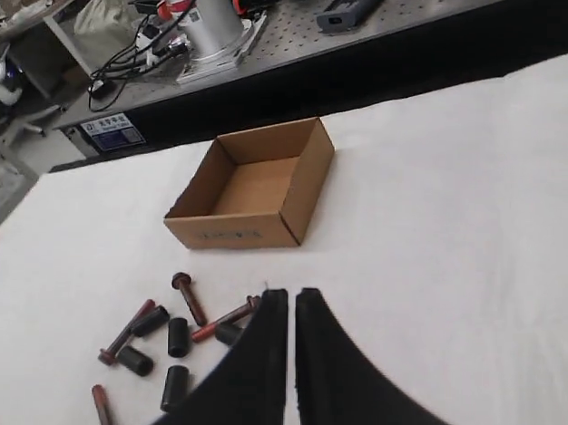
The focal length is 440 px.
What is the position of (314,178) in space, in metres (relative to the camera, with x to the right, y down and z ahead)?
(0.033, -0.036, 0.473)

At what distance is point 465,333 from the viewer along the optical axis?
30.9 centimetres

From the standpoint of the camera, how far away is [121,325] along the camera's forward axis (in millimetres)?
474

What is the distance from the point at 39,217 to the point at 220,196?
38.4 cm

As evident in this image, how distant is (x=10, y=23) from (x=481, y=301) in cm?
425.2

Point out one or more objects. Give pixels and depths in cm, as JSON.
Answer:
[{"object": "box", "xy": [249, 189], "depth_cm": 54.0}, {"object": "bolts", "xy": [188, 295], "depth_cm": 44.3}]

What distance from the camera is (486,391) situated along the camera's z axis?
11.03 inches

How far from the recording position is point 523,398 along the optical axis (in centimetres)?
26.9

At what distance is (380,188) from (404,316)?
14.6 centimetres

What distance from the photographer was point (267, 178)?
54.0 centimetres

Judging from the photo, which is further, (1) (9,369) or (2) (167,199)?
(2) (167,199)

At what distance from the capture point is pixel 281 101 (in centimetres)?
67.7

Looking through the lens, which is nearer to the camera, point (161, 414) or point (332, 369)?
point (332, 369)

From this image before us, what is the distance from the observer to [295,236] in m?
0.429

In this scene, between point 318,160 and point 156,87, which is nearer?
point 318,160

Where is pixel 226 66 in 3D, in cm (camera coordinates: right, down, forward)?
(-9.3, -23.5, 70.1)

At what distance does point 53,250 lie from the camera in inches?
25.84

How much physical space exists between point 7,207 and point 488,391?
282.2 cm
